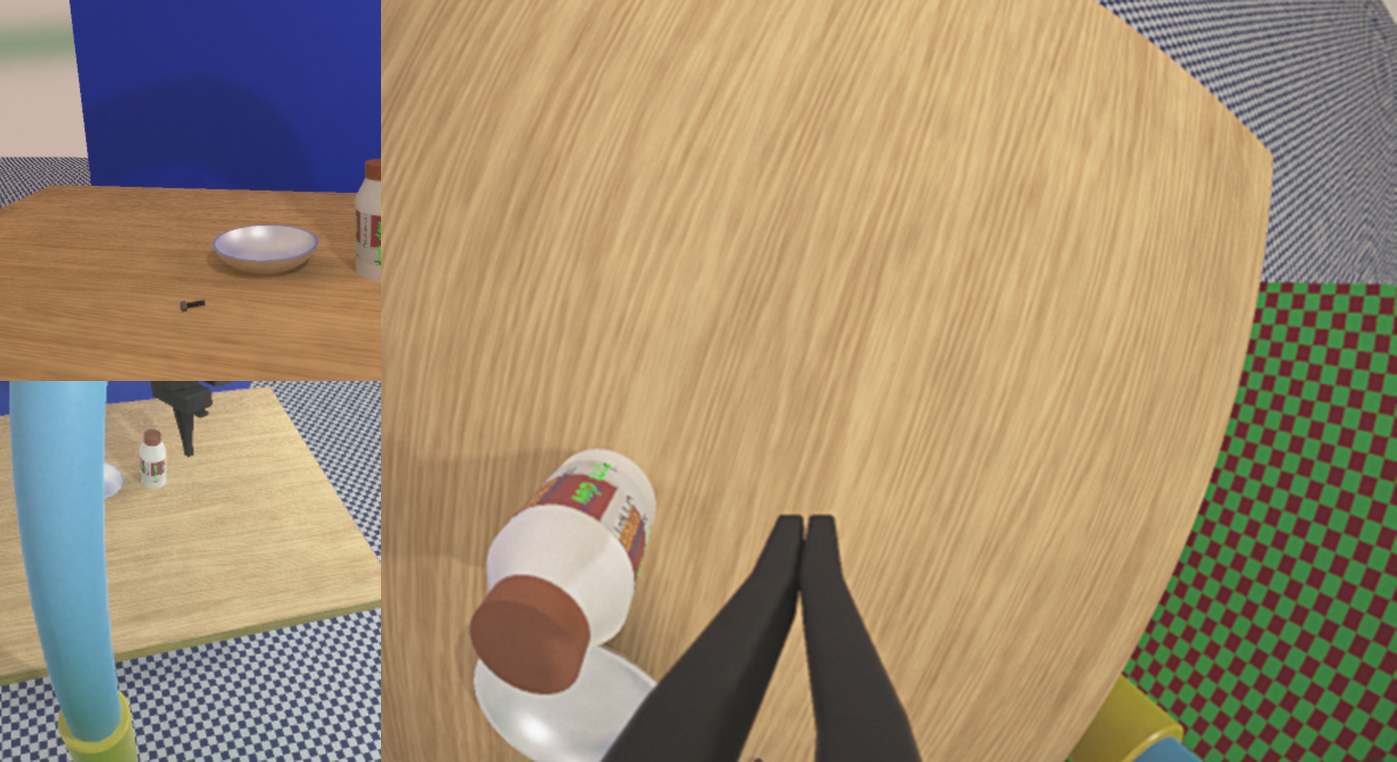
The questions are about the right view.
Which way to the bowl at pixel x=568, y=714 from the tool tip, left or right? Horizontally, the bowl at pixel x=568, y=714 is offset from the gripper to the left.
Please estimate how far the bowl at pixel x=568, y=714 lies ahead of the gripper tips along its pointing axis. Projected onto the approach axis, the distance from the fingertips to the bowl at pixel x=568, y=714 comes to 60 mm.
